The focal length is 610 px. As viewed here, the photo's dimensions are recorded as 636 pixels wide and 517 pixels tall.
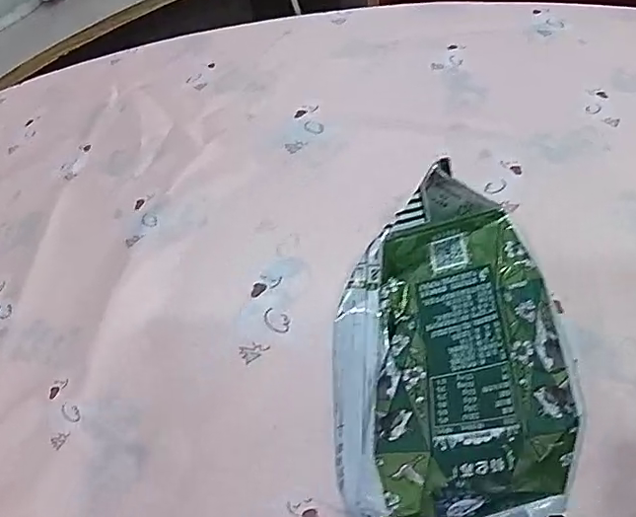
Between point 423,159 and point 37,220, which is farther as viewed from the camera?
point 37,220

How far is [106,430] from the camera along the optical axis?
0.671 feet

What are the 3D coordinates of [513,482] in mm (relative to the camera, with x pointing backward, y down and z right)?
(-111, 45, 39)

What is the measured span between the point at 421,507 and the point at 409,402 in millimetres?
23

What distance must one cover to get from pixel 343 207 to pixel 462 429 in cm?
14.9

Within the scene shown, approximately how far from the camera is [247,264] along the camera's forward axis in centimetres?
24.4

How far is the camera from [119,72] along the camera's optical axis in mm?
393

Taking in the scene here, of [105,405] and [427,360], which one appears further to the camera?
[105,405]

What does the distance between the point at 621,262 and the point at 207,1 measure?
0.527 m

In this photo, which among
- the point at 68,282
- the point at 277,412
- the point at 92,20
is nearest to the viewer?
the point at 277,412

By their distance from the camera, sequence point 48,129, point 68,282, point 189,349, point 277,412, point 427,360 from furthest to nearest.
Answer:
1. point 48,129
2. point 68,282
3. point 189,349
4. point 277,412
5. point 427,360

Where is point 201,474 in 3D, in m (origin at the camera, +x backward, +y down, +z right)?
(-0.186, 0.067, -0.040)

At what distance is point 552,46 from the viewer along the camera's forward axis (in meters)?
0.320

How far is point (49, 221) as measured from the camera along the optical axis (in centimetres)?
29.5

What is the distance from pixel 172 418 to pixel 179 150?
0.154m

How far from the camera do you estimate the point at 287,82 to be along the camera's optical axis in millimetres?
332

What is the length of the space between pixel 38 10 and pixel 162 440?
0.620 metres

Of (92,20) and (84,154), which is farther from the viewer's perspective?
(92,20)

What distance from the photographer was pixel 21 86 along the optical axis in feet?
1.416

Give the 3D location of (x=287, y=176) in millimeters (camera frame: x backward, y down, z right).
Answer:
(-276, -38, -15)

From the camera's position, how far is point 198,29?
1.998ft

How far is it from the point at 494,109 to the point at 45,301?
0.749 ft

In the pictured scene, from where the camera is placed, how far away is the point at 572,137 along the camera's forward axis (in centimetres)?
26.3
